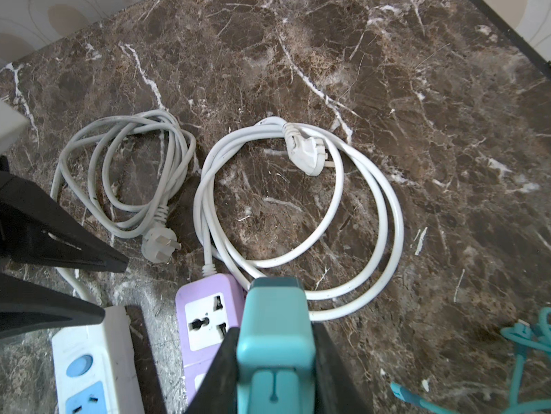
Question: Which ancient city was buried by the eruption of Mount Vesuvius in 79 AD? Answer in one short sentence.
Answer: Pompeii was buried by the eruption of Mount Vesuvius.

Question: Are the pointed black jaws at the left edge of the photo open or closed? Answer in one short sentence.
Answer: The black jaws at the left edge are open.

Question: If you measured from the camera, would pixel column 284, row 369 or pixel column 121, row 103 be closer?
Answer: pixel column 284, row 369

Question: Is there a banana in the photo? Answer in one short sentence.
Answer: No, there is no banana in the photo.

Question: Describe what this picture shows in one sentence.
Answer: Two power strips, one white and one purple, lie with their coiled cords on a brown marble-patterned surface, with black pointed jaws at the left and a teal and black part at the bottom.

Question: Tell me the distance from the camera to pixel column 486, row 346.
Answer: 178mm

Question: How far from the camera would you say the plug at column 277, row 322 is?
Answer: 81mm

